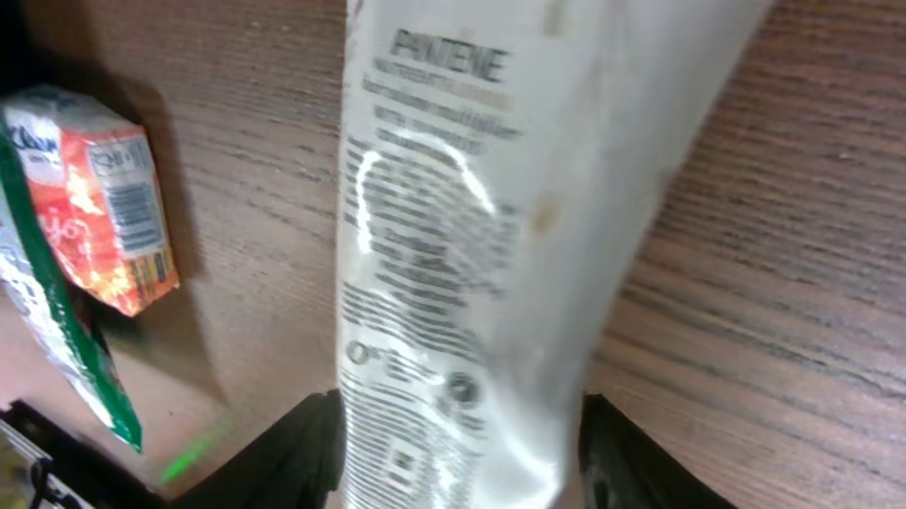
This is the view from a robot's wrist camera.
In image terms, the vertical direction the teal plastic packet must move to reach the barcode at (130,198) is up.
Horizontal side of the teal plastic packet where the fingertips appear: right
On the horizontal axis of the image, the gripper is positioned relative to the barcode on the right.
